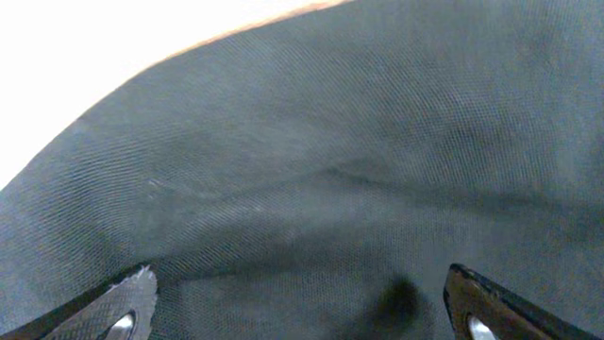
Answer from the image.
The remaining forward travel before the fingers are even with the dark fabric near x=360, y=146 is 0.03 m.
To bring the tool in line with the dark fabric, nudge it right.
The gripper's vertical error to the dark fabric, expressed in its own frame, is 0.03 m up.
